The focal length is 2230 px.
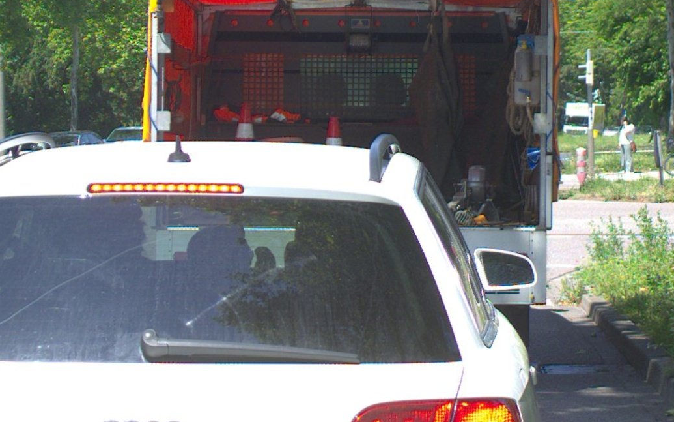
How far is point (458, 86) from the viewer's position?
44.3 feet

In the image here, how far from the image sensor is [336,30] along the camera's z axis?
15.0m

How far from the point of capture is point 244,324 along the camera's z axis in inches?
238

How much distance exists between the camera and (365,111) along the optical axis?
49.3ft

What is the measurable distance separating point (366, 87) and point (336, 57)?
284 millimetres

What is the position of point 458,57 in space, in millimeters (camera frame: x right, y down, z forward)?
(735, -927, 13561)

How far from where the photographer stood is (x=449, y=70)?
1357cm

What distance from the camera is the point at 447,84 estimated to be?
1352 cm

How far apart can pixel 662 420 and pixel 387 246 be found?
23.3ft

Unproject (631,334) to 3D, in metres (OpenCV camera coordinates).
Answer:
(1.97, 0.82, 14.97)

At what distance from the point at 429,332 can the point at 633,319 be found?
1150 cm

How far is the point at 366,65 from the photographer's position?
15.0m

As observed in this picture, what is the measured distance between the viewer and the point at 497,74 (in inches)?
590

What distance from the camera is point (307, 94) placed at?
15052 millimetres

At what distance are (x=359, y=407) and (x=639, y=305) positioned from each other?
12.2m

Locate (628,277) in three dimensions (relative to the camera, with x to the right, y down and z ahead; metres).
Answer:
(2.47, 0.56, 18.93)

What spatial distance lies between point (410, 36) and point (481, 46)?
49cm

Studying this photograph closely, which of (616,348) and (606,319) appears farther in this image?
(606,319)

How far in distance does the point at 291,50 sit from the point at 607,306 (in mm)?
3889
